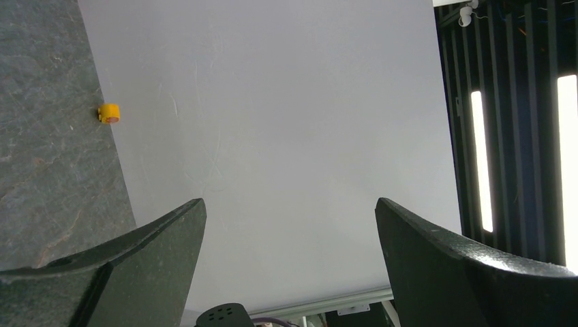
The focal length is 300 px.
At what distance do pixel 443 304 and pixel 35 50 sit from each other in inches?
30.48

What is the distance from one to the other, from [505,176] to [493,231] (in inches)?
22.03

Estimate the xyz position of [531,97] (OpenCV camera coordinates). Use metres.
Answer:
(1.557, -0.442, 1.906)

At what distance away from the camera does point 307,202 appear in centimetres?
86.8

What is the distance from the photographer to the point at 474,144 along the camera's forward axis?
262.6 cm

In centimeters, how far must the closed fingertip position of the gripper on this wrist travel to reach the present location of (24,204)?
56.0

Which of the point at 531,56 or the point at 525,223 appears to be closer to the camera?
the point at 531,56

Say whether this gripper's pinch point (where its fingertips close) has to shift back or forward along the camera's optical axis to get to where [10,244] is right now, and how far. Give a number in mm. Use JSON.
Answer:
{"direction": "forward", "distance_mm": 300}

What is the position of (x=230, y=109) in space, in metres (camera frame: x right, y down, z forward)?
(-0.176, -0.155, 0.826)

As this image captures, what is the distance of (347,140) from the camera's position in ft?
2.801

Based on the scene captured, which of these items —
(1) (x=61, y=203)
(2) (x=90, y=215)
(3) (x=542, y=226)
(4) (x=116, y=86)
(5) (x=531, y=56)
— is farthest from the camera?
(3) (x=542, y=226)

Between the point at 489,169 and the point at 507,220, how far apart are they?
17.03 inches

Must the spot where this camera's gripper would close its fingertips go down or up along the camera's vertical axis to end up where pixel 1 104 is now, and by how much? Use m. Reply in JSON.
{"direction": "up", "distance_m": 0.117}

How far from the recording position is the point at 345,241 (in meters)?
0.888

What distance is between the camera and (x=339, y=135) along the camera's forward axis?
0.851m

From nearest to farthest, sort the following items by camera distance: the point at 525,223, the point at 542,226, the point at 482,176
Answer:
1. the point at 542,226
2. the point at 525,223
3. the point at 482,176

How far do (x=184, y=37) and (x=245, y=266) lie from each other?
673 mm

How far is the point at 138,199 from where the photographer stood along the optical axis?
835mm

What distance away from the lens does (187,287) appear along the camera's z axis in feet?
0.386

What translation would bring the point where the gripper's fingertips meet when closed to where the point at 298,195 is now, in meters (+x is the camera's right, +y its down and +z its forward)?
(0.016, 0.073, 0.715)

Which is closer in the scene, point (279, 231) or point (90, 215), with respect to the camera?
point (90, 215)

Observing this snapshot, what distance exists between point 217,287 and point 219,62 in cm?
65.6

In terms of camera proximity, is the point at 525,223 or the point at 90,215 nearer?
the point at 90,215

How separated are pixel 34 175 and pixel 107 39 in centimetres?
45.2

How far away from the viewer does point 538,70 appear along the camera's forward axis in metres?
1.836

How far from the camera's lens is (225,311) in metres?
0.391

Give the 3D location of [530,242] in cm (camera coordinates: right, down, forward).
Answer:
(178.5, 58.5, 219.0)
